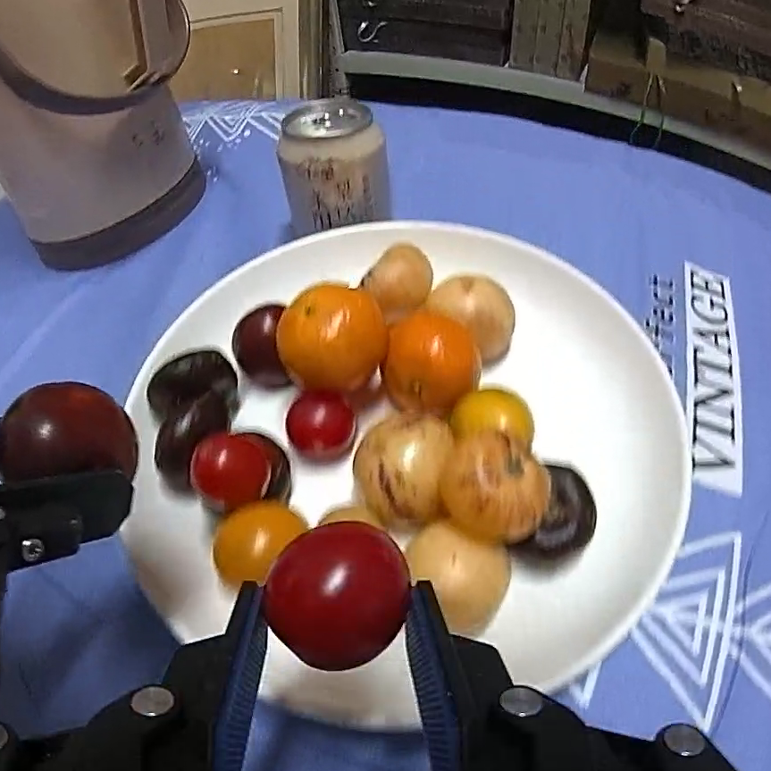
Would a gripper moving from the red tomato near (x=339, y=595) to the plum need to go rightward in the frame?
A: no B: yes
A: no

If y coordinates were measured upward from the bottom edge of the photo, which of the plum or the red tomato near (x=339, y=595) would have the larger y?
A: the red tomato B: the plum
B: the plum

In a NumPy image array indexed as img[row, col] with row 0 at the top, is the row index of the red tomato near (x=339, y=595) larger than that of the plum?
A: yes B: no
A: yes

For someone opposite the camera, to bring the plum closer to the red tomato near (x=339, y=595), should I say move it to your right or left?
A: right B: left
B: left

